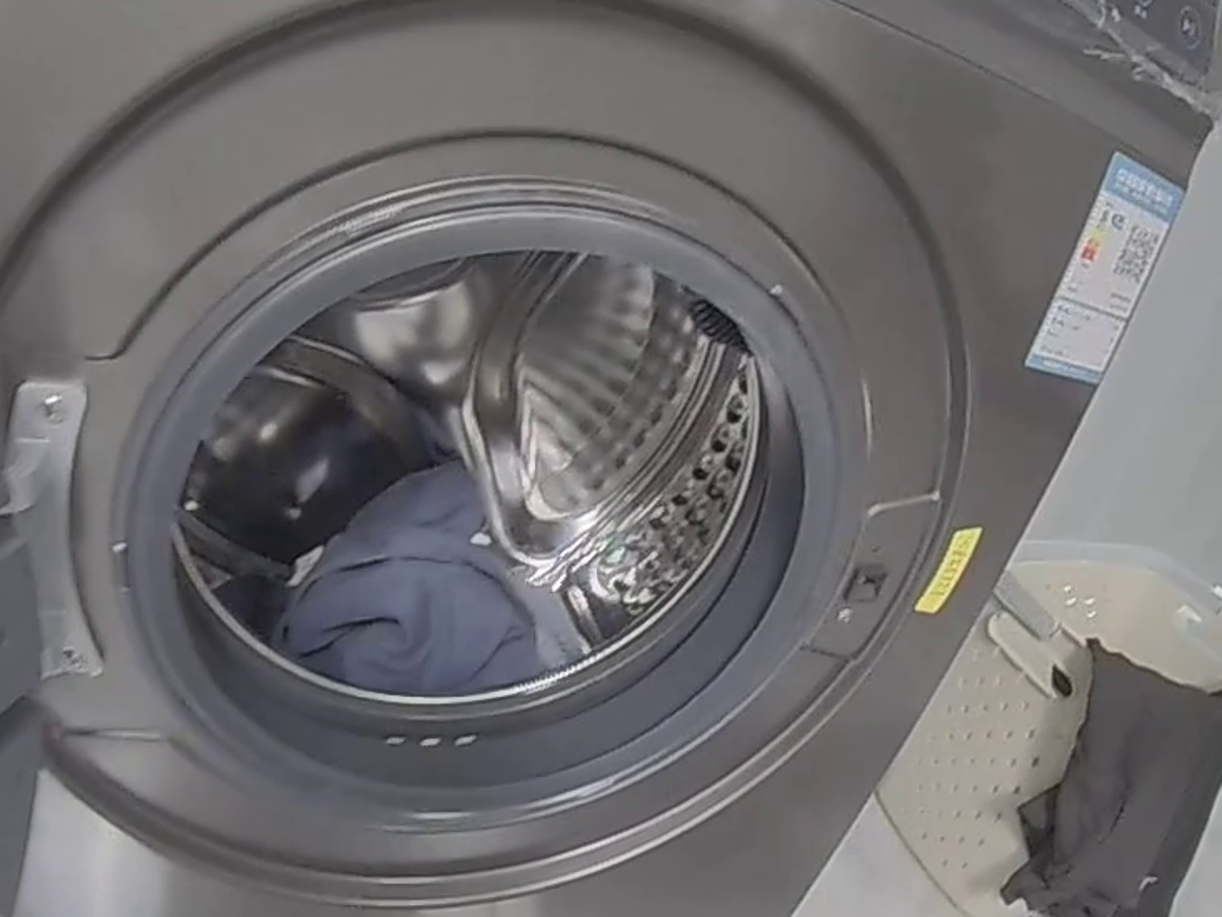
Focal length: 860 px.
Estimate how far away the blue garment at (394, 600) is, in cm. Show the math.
Physical size ≈ 12.0 cm
Edge pixels: (352, 520), (443, 694)
Size in the image = √((443 − 352)² + (694 − 520)²) = 196 px
Depth = focal length × physical size ÷ size in the image = 860 × 12.0 ÷ 196 = 52.7 cm
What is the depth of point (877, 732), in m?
0.519
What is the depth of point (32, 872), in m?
0.370
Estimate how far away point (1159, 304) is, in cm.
125.9
